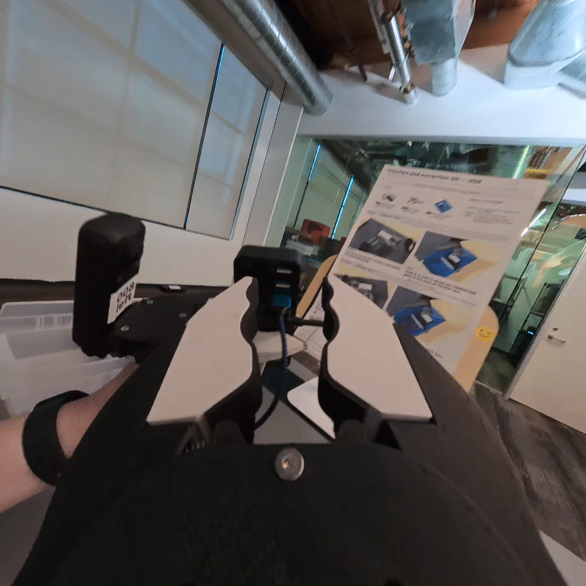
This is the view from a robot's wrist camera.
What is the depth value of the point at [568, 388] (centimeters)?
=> 282.1 cm.
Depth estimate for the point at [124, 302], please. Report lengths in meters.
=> 0.204 m.
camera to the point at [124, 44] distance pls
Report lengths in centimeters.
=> 208.4 cm.
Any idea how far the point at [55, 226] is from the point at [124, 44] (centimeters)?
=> 165.2 cm.
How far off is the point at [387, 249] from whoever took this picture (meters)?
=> 0.501 m.
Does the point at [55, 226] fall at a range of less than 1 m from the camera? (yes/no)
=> No.
